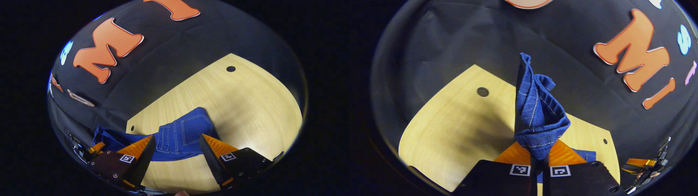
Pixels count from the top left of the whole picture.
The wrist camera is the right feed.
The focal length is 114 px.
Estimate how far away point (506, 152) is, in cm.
9.3
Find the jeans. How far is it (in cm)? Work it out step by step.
Location: (537, 112)
Edges: (515, 106), (562, 108)
Span in the image = sqrt((562 - 515)^2 + (108 - 106)^2) = 47 px
Physical span ≈ 4.2 cm
Depth = focal length * physical span / span in the image = 114 * 4.2 / 47 = 10.2 cm
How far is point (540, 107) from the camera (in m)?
0.103
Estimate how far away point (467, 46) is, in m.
0.397
